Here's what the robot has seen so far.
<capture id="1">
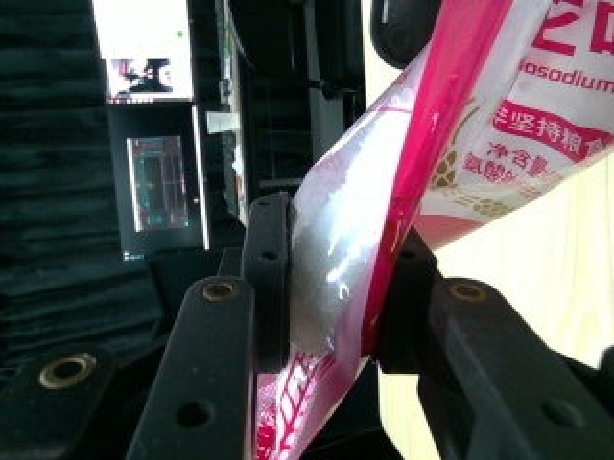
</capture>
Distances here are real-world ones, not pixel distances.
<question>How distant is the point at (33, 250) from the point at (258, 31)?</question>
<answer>Roughly 1.8 metres.</answer>
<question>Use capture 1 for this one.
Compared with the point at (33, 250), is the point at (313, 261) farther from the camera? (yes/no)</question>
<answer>No.</answer>
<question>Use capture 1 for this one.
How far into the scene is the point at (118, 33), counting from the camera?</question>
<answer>It's about 1.7 metres away.</answer>
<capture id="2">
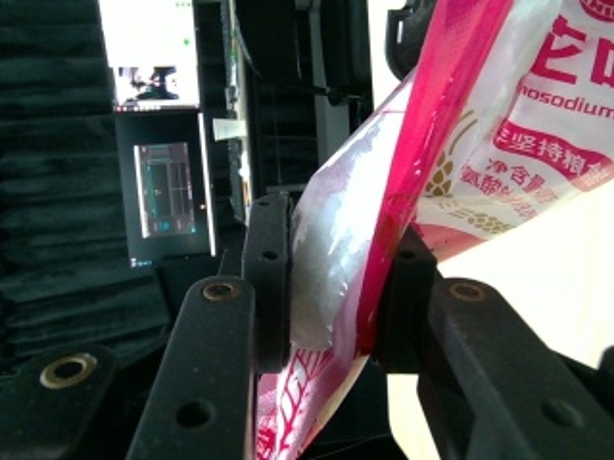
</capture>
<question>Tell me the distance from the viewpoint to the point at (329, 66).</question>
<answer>Looks like 1.3 metres.</answer>
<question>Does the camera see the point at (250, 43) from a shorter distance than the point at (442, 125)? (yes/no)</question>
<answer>No.</answer>
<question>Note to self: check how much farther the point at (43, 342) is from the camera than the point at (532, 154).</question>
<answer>By about 2.1 metres.</answer>
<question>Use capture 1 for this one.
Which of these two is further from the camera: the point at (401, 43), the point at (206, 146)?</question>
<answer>The point at (206, 146) is more distant.</answer>
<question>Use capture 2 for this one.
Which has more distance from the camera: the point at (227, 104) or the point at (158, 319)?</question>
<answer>The point at (158, 319) is deeper.</answer>
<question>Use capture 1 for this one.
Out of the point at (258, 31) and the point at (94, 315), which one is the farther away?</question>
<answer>It would be the point at (94, 315).</answer>
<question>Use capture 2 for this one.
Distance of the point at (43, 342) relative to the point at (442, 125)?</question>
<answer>My estimate is 2.6 metres.</answer>
